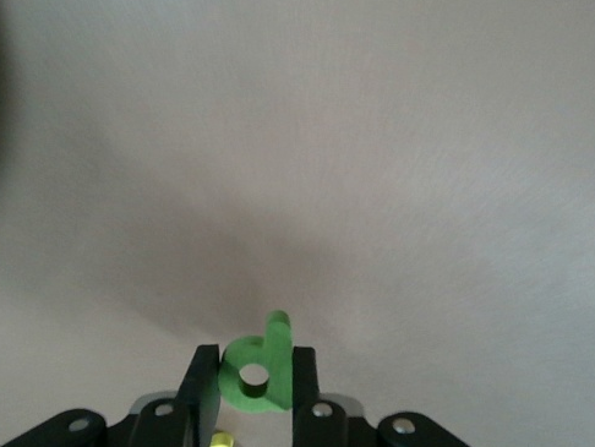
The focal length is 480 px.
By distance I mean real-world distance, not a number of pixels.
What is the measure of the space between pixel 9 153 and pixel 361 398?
0.535 ft

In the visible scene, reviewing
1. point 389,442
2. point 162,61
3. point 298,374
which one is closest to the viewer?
point 389,442

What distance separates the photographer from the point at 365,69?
0.532ft

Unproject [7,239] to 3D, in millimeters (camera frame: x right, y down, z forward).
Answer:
(-110, 6, 177)

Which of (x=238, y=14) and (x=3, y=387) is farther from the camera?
(x=3, y=387)

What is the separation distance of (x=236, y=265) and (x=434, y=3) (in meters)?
0.114

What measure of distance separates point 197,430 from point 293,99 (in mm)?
108

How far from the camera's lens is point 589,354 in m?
0.185

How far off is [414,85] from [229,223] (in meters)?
0.082

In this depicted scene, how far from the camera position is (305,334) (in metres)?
0.184

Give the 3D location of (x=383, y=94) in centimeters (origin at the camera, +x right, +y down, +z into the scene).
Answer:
(3.0, -4.5, 16.4)

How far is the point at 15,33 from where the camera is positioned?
160 millimetres

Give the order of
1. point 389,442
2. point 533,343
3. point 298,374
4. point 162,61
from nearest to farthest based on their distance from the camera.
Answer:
point 389,442 → point 298,374 → point 162,61 → point 533,343

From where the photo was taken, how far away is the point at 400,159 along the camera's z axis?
6.65 inches

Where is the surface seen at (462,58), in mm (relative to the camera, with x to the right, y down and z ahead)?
(56, -56, 161)

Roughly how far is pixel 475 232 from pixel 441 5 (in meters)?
0.080

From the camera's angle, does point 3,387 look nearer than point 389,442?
No

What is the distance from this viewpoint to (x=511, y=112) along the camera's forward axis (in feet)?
0.541

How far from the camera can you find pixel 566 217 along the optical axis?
0.173m

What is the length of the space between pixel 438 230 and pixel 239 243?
73mm

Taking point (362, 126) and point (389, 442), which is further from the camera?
point (362, 126)

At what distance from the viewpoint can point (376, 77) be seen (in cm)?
16.3

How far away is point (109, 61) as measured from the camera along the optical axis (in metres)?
0.162
